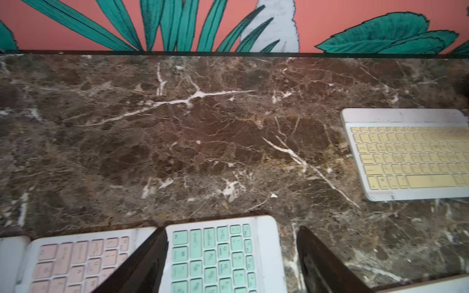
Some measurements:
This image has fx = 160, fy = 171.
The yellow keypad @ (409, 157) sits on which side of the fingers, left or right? Right.
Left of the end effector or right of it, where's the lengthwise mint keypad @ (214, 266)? Left.
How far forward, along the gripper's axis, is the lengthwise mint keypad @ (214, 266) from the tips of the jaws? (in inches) About 2 inches.
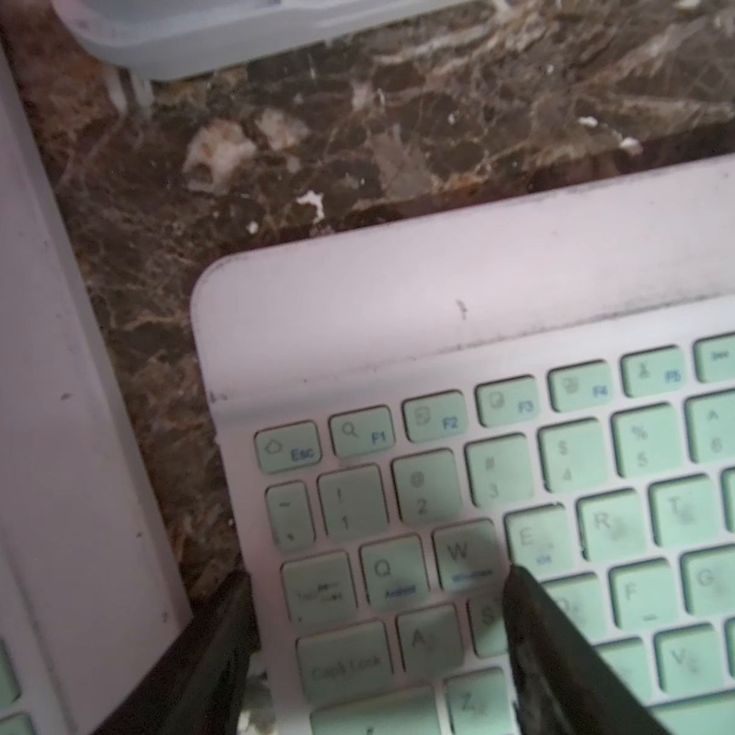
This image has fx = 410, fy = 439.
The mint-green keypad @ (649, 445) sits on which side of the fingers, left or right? Right.
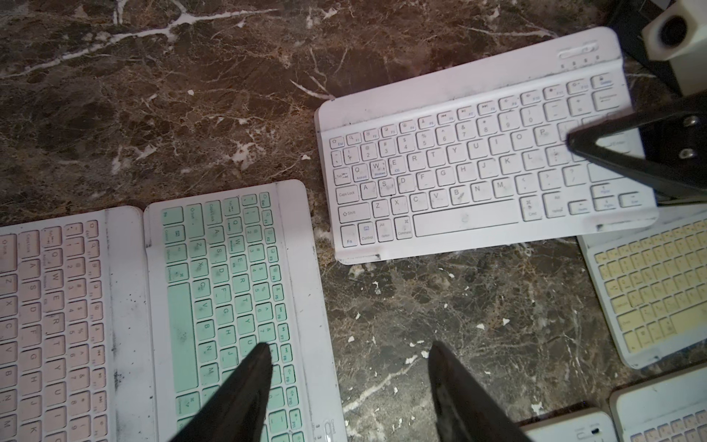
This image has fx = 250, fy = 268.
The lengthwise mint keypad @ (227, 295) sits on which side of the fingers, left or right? Left.
